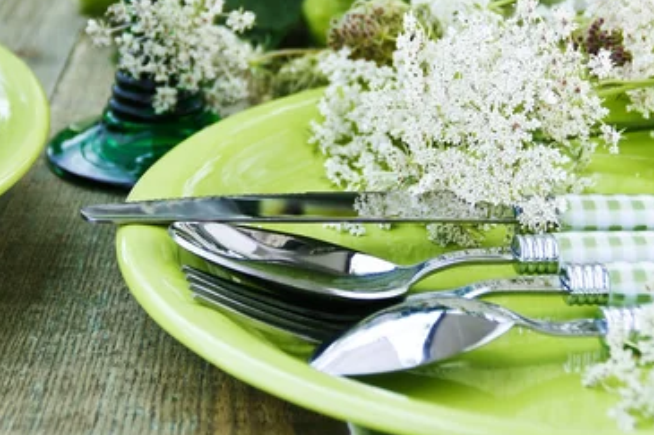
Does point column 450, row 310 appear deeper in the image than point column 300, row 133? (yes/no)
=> No.
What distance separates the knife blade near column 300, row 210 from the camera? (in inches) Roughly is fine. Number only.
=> 25
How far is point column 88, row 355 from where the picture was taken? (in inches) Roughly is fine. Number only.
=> 24
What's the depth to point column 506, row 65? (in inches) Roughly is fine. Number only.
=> 25
